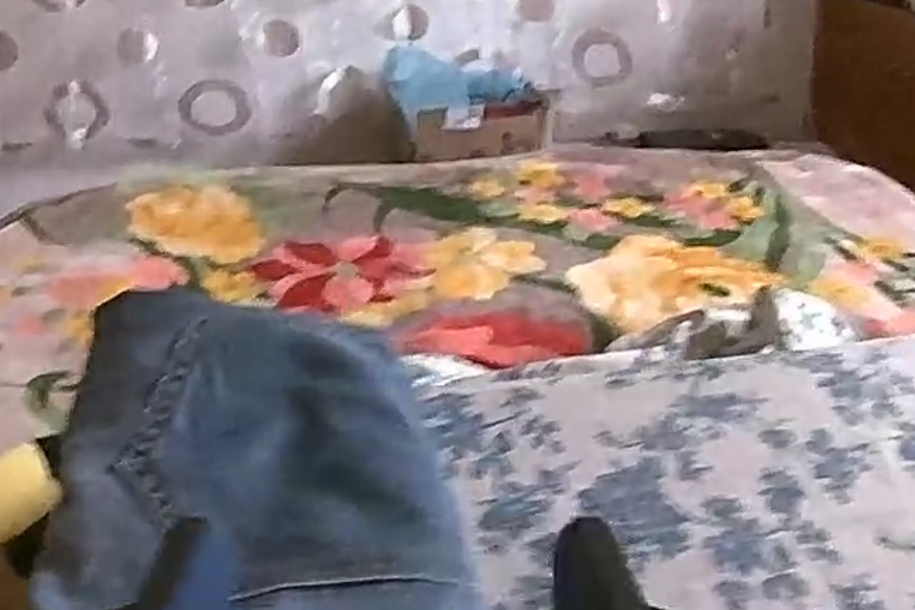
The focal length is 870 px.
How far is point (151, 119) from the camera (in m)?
1.983
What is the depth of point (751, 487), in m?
0.382
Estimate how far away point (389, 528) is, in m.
0.303
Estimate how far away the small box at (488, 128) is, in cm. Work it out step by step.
Real size ≈ 32.3 cm
Opposite edges: (410, 140), (553, 120)
Size in pixels = √((553 − 410)² + (140 − 120)²) = 144 px
Depth = focal length × real size / size in pixels = 870 × 32.3 / 144 = 195.1 cm
